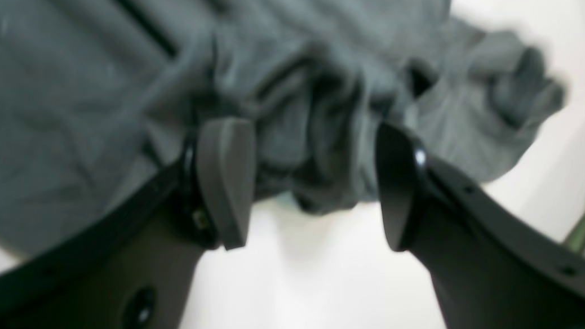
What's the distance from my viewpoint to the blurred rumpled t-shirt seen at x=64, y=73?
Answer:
0.170 m
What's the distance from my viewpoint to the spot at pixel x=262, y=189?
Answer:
0.213 m
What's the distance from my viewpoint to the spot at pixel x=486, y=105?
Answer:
0.308 m
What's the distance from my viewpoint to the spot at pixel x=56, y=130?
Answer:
0.172 m
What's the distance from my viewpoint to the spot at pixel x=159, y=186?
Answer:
0.084 m
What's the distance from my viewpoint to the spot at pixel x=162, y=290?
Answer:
0.078 m
